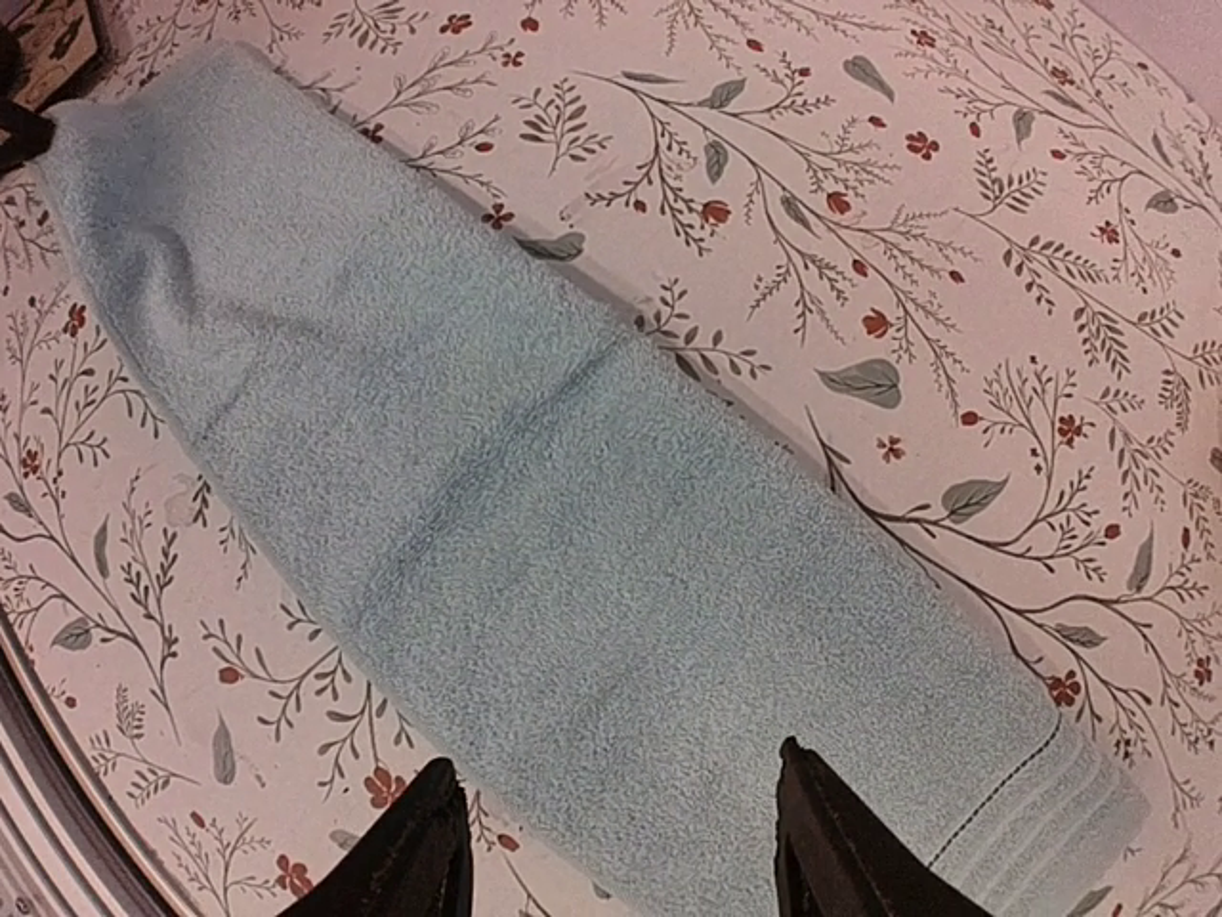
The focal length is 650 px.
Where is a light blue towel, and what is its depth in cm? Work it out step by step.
Position in the image: (604, 591)
Edges: (402, 705), (675, 373)
Span in the image = √((675 − 402)² + (705 − 373)²) = 430 px
Physical span ≈ 15.6 cm
Distance from the camera = focal length × physical span / span in the image = 650 × 15.6 / 430 = 23.6 cm
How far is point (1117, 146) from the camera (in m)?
0.254
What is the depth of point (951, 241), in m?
0.243
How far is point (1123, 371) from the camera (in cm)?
22.9
